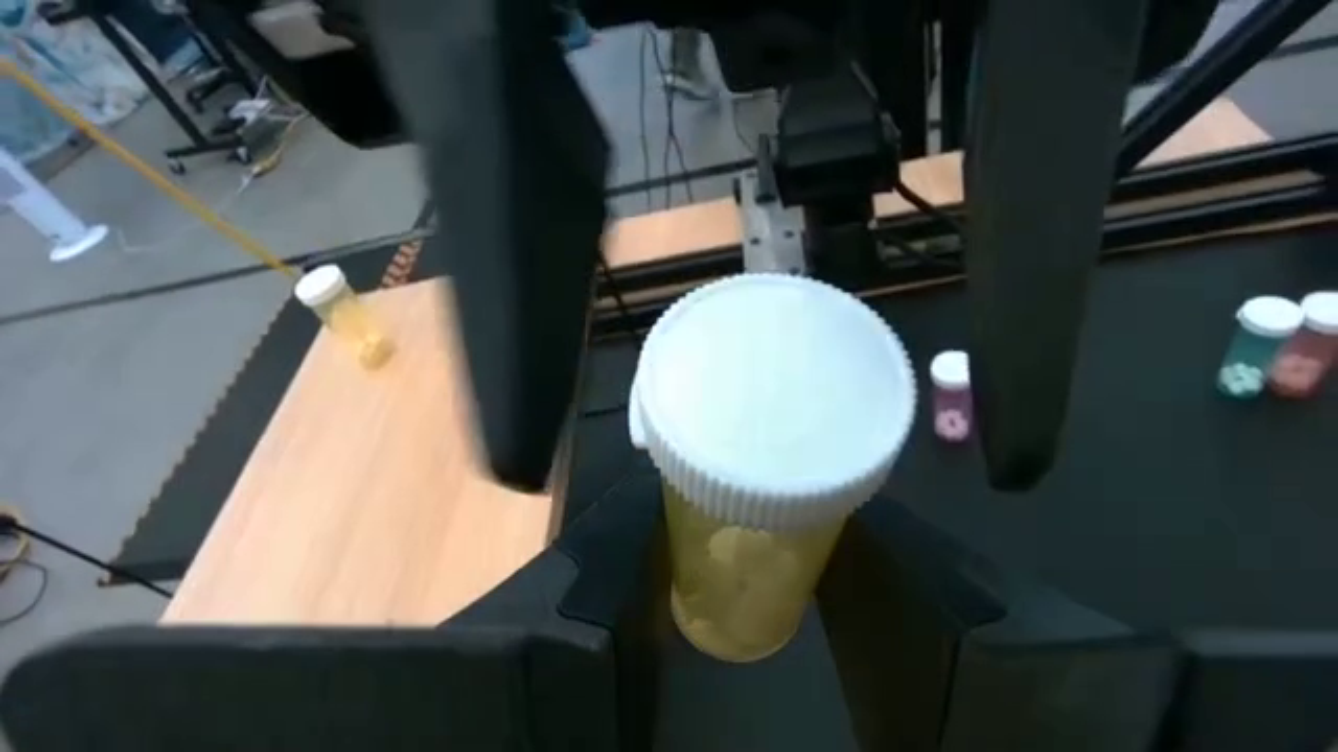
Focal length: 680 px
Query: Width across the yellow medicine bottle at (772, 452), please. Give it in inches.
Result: 0.9in
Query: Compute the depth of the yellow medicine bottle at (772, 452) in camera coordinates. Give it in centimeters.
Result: 5.9cm
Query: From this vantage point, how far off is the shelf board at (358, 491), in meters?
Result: 0.341m
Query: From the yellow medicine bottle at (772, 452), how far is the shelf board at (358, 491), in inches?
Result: 13.1in
